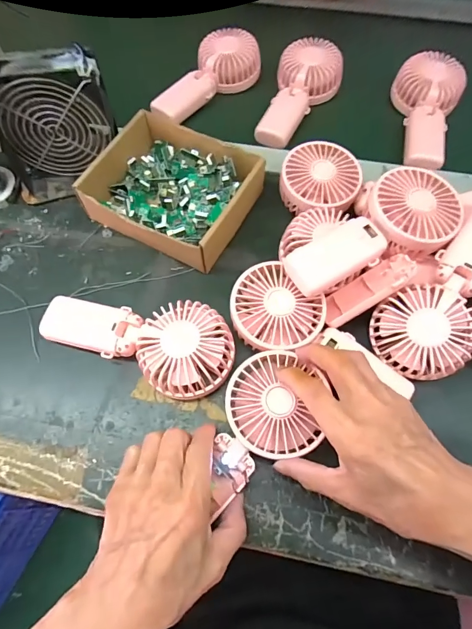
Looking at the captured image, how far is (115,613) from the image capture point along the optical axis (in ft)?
0.753

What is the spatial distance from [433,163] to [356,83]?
0.892 feet

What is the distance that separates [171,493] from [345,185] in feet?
1.130

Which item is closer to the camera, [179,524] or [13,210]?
[179,524]

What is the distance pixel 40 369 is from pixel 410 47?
75.8 cm

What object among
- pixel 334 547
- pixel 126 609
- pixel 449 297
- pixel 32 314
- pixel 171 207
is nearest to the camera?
pixel 126 609

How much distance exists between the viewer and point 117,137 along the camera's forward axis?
0.424 meters

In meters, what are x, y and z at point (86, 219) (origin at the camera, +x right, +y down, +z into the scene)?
(-0.176, -0.112, 0.435)

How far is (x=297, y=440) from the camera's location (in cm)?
29.6

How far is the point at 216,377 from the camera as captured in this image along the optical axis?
0.335m

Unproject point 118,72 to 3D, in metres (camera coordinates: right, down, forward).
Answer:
(-0.246, -0.505, 0.770)

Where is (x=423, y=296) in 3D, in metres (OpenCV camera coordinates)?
(0.167, -0.016, 0.330)

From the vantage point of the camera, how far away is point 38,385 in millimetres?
354

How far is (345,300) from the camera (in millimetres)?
372

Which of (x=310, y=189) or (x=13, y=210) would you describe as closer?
(x=310, y=189)

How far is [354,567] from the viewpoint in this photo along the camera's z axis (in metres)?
0.292

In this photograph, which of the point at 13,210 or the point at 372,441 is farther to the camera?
the point at 13,210

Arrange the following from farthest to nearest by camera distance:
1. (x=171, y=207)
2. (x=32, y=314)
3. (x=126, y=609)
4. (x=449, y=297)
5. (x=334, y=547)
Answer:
(x=171, y=207) → (x=32, y=314) → (x=449, y=297) → (x=334, y=547) → (x=126, y=609)

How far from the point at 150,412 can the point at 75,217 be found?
0.251 metres

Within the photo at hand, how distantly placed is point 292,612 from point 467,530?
0.827ft

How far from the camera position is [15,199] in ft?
1.462

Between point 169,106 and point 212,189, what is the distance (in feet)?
0.549

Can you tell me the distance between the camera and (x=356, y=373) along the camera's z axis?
0.892 ft
